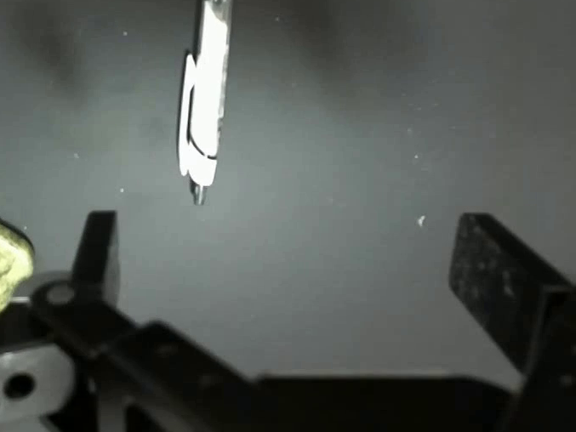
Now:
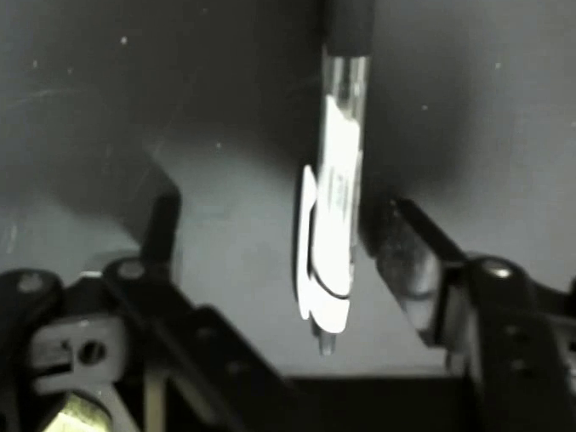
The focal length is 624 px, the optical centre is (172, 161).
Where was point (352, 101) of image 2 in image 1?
[223, 6]
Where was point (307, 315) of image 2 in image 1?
[185, 172]
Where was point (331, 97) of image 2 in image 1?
[208, 2]
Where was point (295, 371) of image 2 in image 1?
[177, 219]
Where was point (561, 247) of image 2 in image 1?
[375, 135]
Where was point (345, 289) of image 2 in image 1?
[213, 151]
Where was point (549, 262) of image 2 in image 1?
[366, 146]
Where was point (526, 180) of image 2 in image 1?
[350, 81]
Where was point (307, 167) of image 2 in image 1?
[189, 56]
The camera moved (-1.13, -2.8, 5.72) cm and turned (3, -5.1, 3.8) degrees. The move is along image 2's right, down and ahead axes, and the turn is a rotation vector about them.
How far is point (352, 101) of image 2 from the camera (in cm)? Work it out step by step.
Match in image 1: (223, 6)
Lens distortion: small
Without the rotation = (223, 6) rotated by (-3, 5.1, -3.8) degrees = (269, 34)
Parallax in x = 269 - 352 = -83 px
Pixels from centre = 269 - 172 = 97 px
Depth = (focal length * move right - pixels from centre * move ahead) / parallax = (624 * (-1.13) - 97 * 5.72) / (-83) = (-705.12 - 554.84) / (-83) = -1259.96 / (-83) = 15.2 cm
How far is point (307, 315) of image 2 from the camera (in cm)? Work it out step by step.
Match in image 1: (185, 172)
Lens distortion: small
Without the rotation = (185, 172) rotated by (-3, 5.1, -3.8) degrees = (243, 202)
Parallax in y = 202 - 315 = -113 px
Pixels from centre = 202 - 161 = 41 px
Depth = (focal length * move down - pixels from centre * move ahead) / parallax = (624 * (-2.8) - 41 * 5.72) / (-113) = (-1747.2 - 234.52) / (-113) = -1981.72 / (-113) = 17.5 cm
